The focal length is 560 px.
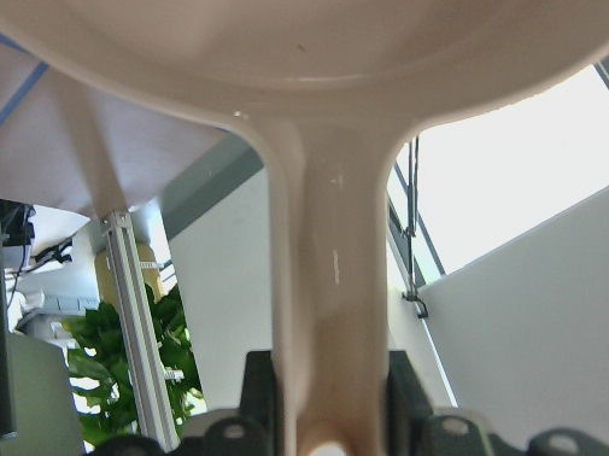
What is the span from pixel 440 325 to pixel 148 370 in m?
1.24

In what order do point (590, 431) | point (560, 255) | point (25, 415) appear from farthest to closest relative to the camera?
point (560, 255) → point (590, 431) → point (25, 415)

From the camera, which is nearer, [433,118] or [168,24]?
[433,118]

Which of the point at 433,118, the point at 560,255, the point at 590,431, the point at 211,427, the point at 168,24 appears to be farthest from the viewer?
the point at 560,255

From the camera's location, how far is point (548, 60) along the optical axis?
0.16m

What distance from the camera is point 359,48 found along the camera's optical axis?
0.651 ft

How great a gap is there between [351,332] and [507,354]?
161.7 cm

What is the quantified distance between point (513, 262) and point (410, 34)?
61.52 inches

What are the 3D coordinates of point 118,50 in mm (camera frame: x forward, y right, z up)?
(178, -59, 56)

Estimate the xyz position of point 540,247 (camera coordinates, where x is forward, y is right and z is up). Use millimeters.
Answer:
(1595, 661, -56)

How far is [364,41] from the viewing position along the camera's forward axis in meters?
0.20

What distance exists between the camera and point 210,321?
1977 millimetres

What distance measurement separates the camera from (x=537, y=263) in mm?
1596

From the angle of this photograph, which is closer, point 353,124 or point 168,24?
point 353,124

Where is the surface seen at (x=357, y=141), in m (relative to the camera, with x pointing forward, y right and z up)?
(0.153, 0.014, 0.023)

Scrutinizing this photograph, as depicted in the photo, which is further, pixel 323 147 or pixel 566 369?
pixel 566 369

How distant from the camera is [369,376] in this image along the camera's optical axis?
141 millimetres

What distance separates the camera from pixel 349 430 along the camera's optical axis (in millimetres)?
141

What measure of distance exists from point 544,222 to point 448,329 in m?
0.43

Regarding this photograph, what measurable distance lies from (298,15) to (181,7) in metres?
0.04

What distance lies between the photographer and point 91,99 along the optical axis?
57.5cm

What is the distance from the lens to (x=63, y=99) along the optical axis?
563 millimetres

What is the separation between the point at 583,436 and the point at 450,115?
0.08 m
